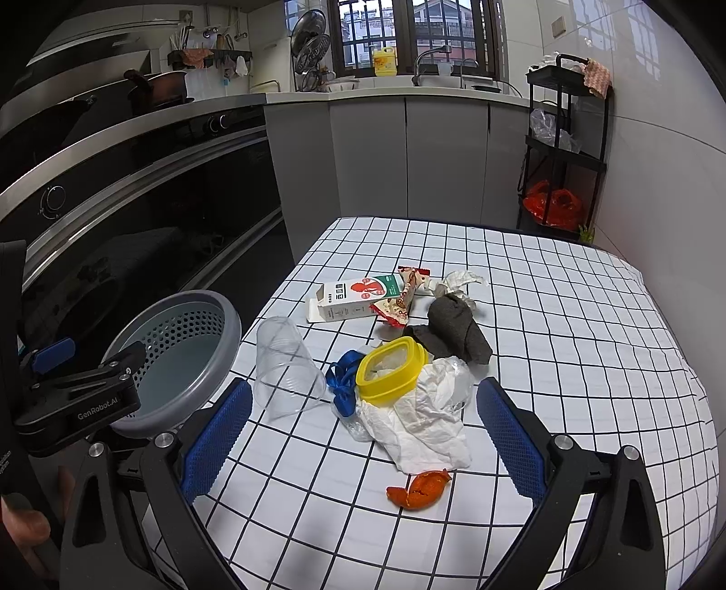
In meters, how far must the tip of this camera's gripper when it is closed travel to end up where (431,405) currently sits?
0.108

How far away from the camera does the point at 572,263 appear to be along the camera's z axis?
42.9 centimetres

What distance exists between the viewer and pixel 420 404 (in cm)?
21.5

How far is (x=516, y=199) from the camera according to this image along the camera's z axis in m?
1.065

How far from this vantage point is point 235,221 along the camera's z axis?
0.693 metres

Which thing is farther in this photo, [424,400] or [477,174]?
[477,174]

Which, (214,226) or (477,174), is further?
(477,174)

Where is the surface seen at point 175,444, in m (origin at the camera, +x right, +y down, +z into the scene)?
(-0.056, 0.040, 0.062)

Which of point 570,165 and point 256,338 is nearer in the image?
point 256,338

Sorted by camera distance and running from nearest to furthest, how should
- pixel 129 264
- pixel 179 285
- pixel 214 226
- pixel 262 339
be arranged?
1. pixel 262 339
2. pixel 129 264
3. pixel 179 285
4. pixel 214 226

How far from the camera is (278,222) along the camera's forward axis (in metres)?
0.898

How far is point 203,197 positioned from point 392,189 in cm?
91.3

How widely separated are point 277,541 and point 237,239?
2.432 feet

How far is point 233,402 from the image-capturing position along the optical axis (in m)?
0.090

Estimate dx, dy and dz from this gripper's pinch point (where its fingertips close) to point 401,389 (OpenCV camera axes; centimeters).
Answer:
(2.9, 3.0, 9.7)

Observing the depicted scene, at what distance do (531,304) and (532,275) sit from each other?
0.083 meters

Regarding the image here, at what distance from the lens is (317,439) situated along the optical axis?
9.43 inches

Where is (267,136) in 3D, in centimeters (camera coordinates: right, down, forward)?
(-30.9, -54.9, 72.3)

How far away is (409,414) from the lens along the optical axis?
222 mm

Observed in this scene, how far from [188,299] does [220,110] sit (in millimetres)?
495

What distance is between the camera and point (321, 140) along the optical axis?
1.047 m

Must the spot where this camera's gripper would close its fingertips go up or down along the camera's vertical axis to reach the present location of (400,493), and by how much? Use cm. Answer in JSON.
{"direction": "down", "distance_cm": 10.4}

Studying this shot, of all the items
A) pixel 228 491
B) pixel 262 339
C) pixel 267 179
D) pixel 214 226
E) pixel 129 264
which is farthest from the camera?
pixel 267 179

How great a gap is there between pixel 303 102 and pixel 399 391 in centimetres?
110.5

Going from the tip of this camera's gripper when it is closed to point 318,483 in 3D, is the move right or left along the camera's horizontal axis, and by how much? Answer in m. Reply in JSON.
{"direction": "left", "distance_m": 0.041}

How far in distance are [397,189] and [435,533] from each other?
1.309 metres

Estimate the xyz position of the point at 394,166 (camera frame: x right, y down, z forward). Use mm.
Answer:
(135, -661, 1160)
